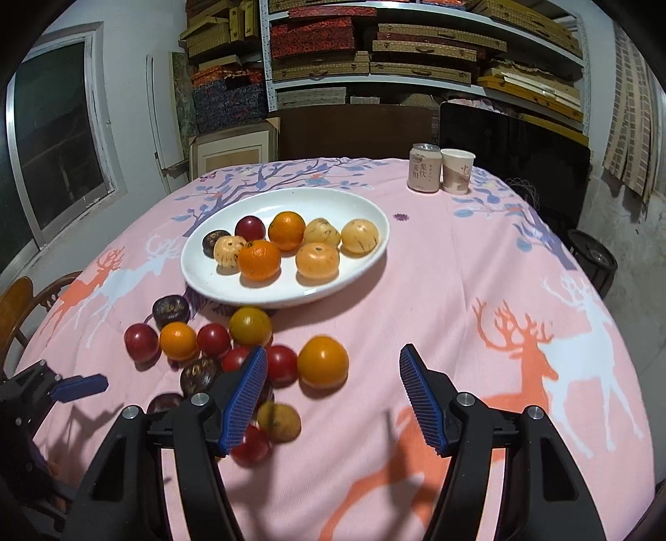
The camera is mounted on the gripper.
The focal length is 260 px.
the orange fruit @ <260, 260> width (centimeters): 4.5
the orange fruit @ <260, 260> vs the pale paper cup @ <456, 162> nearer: orange fruit
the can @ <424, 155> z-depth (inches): 16.2
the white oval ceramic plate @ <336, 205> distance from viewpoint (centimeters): 37.2
